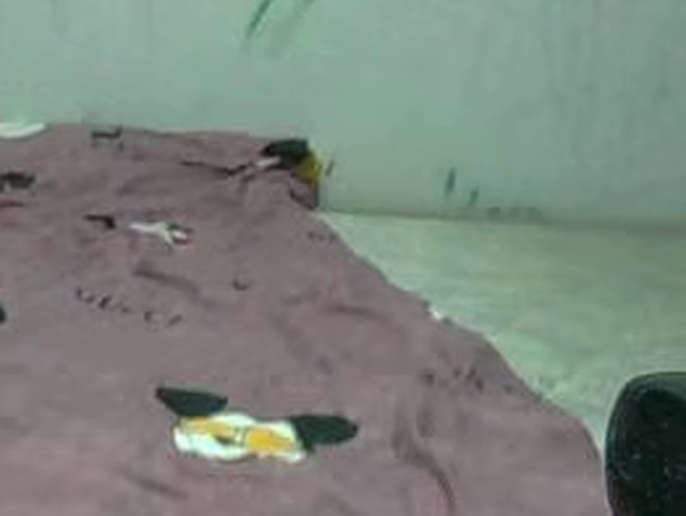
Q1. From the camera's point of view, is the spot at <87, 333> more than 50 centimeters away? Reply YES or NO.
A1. YES.

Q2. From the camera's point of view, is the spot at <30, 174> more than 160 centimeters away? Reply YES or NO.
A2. NO.

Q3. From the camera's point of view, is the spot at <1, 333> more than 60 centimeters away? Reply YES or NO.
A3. YES.

